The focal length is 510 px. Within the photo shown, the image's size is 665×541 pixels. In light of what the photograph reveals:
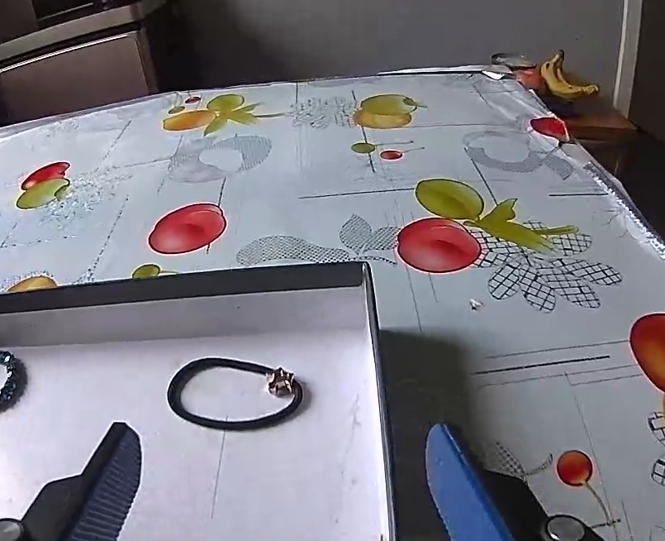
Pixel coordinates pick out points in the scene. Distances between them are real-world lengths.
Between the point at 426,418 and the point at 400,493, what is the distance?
0.124 feet

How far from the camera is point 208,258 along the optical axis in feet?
1.023

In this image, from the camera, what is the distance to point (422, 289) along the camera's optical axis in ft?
0.908

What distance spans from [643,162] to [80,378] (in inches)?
88.68

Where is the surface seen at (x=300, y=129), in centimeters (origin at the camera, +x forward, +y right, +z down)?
(45.2, -2.8, -12.9)

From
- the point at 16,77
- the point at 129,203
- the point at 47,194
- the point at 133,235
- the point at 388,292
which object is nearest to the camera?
the point at 388,292

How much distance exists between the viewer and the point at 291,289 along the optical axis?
239 mm

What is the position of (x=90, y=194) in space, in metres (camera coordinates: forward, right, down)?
(0.397, -0.205, -0.068)

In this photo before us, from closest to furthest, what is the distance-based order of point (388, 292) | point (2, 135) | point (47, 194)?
point (388, 292) < point (47, 194) < point (2, 135)

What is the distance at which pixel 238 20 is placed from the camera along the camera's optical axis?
1245 mm

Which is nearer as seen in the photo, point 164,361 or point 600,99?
point 164,361

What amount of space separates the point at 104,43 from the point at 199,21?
38.6cm

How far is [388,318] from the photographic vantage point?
0.261 m

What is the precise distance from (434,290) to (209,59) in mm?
1264

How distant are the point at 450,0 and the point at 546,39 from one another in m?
0.308

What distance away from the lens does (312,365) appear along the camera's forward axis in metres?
0.237

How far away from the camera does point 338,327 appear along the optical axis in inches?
9.87

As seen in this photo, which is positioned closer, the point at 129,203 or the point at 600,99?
the point at 129,203

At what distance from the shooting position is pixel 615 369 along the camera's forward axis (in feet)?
0.730

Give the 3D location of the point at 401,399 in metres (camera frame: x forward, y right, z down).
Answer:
(0.222, 0.031, 0.057)

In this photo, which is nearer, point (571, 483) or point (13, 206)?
point (571, 483)

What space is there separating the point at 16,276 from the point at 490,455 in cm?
32.7

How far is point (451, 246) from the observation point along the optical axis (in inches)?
12.01
